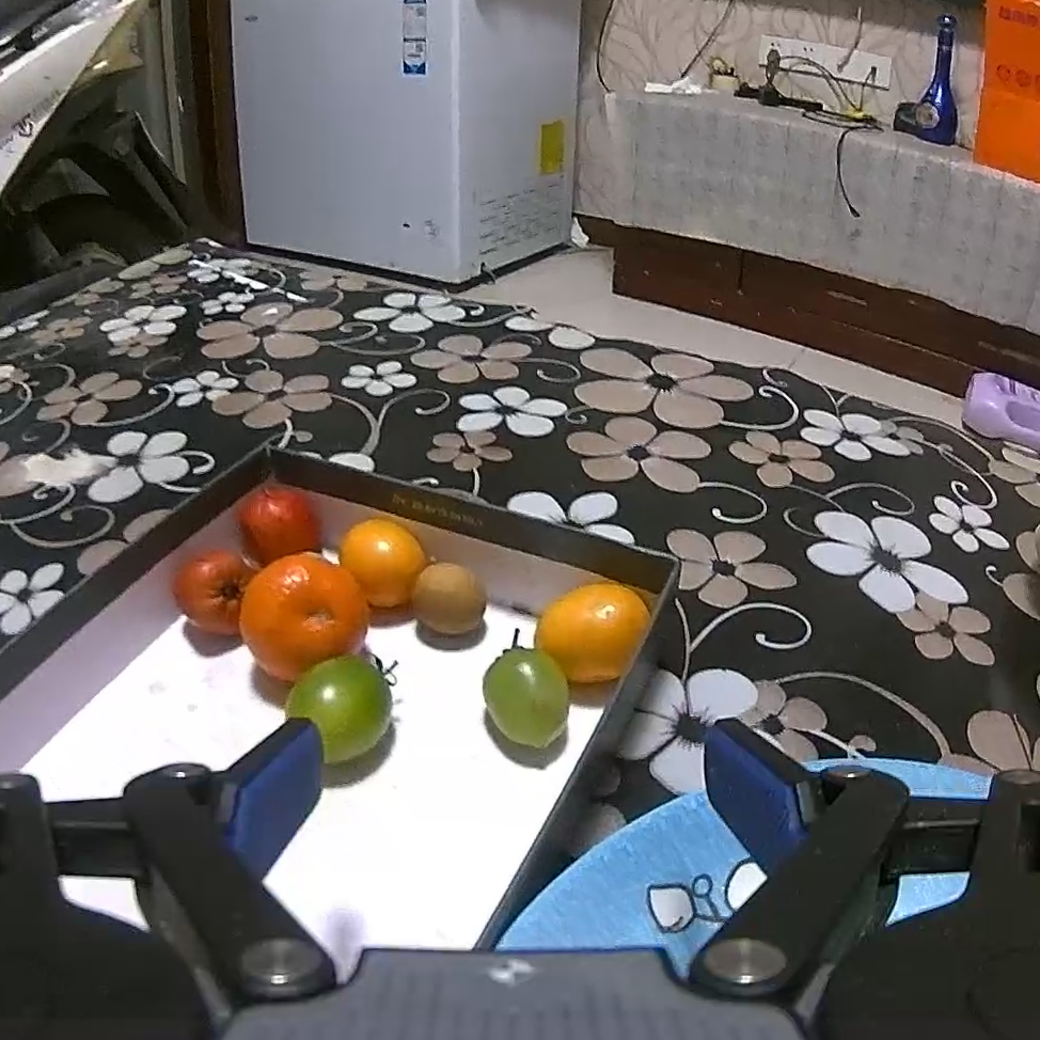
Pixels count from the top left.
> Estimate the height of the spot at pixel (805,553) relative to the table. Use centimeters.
0.0
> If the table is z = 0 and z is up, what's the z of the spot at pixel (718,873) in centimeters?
1.7
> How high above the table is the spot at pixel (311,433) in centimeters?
0.0
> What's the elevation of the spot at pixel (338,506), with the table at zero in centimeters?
2.5
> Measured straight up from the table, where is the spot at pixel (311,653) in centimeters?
2.4
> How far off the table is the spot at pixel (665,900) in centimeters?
1.7
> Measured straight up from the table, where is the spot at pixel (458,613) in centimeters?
1.5
